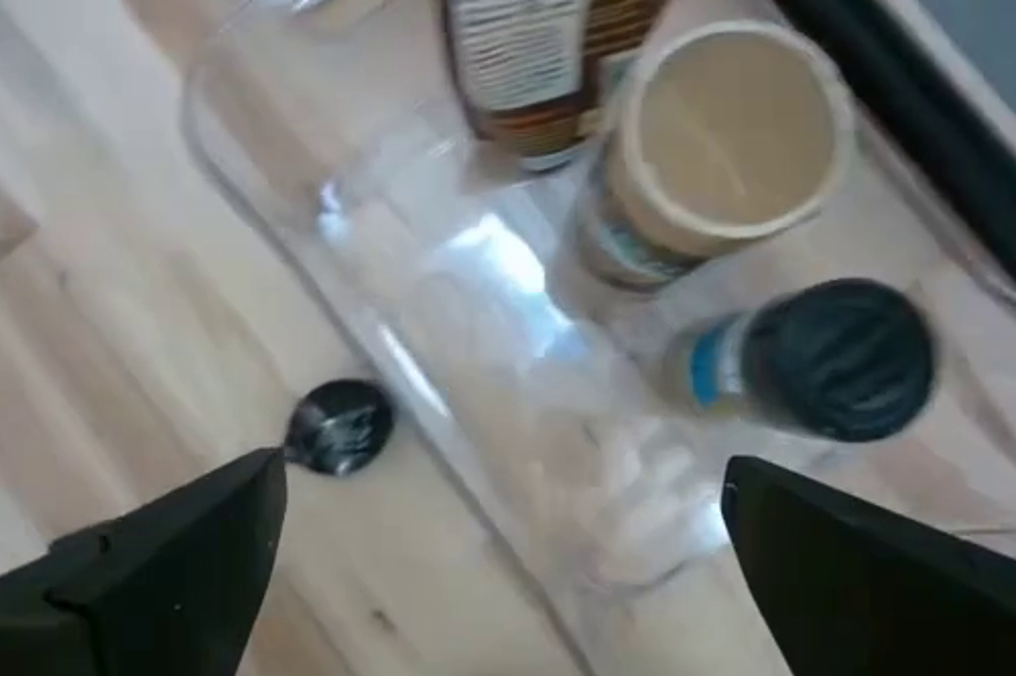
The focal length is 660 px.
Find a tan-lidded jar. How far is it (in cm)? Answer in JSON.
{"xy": [716, 139], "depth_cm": 17.3}
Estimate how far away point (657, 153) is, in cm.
17.3
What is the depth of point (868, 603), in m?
0.074
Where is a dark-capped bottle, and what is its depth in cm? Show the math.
Position in the image: (838, 364)
Edges: (784, 430), (816, 285)
Apparent size = √((816 - 784)² + (430 - 285)²) = 148 px
True size ≈ 4.0 cm
Depth = focal length × true size / apparent size = 660 × 4.0 / 148 = 17.8 cm
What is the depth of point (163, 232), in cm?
29.7
